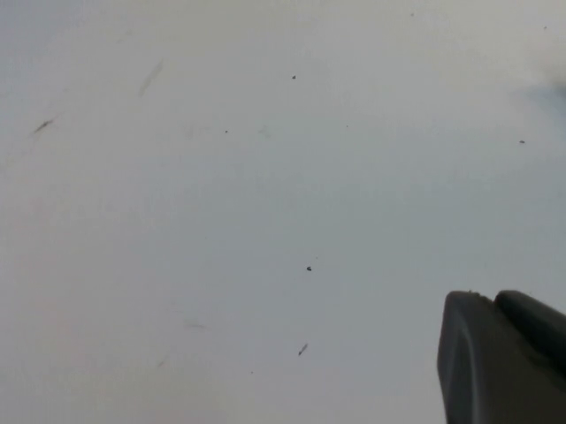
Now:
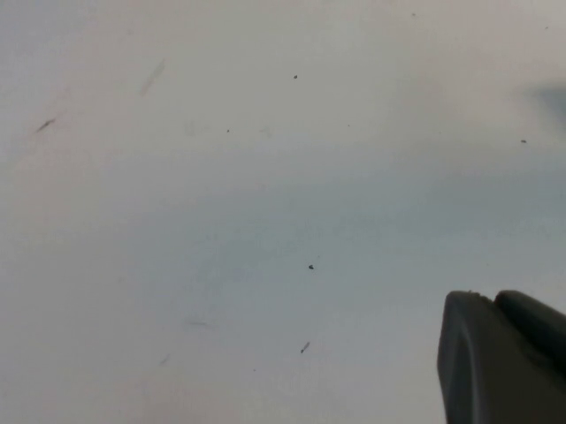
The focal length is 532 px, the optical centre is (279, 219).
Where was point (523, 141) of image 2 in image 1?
[522, 142]
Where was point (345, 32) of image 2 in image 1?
[343, 31]
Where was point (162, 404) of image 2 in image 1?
[159, 406]
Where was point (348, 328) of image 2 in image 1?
[346, 330]
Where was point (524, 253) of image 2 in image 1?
[523, 255]
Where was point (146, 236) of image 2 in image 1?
[143, 237]
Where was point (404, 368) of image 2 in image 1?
[402, 371]
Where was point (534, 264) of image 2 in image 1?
[532, 265]
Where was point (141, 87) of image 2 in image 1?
[139, 87]
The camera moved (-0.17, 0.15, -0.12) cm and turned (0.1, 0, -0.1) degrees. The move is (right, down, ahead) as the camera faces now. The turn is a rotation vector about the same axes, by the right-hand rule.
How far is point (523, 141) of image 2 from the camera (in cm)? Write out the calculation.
In image 1: (522, 142)
Lens distortion: small
Corrected for the turn = (522, 142) rotated by (-0.1, 0, 0.1) degrees = (522, 143)
Parallax in y = 143 − 141 = 2 px, too small to triangulate
Estimated depth ≈ 35.0 cm
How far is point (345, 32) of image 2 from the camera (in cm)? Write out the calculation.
In image 1: (343, 31)
Lens distortion: small
Corrected for the turn = (343, 31) rotated by (-0.1, 0, 0.1) degrees = (343, 32)
Parallax in x = 343 − 345 = -2 px, too small to triangulate
Estimated depth ≈ 47.9 cm
